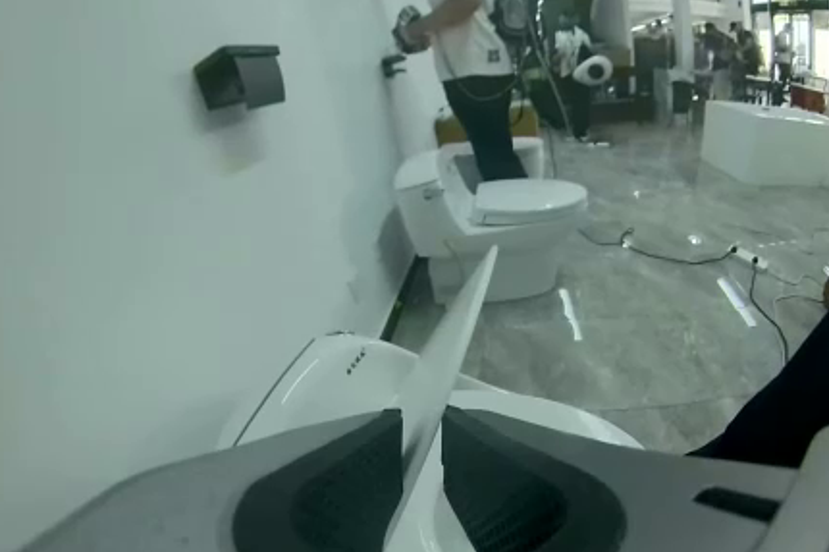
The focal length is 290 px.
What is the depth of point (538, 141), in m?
1.662
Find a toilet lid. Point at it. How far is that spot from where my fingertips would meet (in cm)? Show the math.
Where the fingertips would meet: at (436, 400), depth ≈ 11.0 cm
Toilet lid: at (506, 203), depth ≈ 105.4 cm
Forward = object depth - fingertip depth = 105.4 - 11.0 = 94.4 cm
Right of the fingertips ≈ 32.7 cm
Down from the fingertips ≈ -28.8 cm
Total distance = √(forward² + right² + down²) = √(94.4² + 32.7² + (-28.8)²) = 104.0 cm
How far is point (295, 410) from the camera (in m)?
0.342
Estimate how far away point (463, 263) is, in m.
1.159
